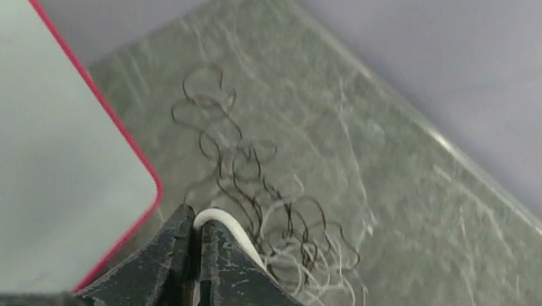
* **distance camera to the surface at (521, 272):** 66 cm
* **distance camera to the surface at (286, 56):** 71 cm
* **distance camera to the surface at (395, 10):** 72 cm
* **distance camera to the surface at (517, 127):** 70 cm
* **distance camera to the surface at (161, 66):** 63 cm
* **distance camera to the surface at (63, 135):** 41 cm
